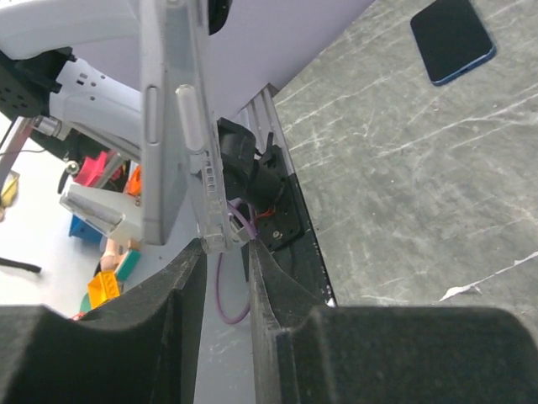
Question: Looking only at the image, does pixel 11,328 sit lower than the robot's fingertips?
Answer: Yes.

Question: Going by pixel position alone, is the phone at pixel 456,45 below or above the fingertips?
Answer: The phone at pixel 456,45 appears above the fingertips in the photo.

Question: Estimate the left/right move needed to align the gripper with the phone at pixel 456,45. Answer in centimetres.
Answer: Close to 26.7 centimetres to the right.

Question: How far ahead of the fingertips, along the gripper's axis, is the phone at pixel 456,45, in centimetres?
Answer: Approximately 34.8 centimetres.

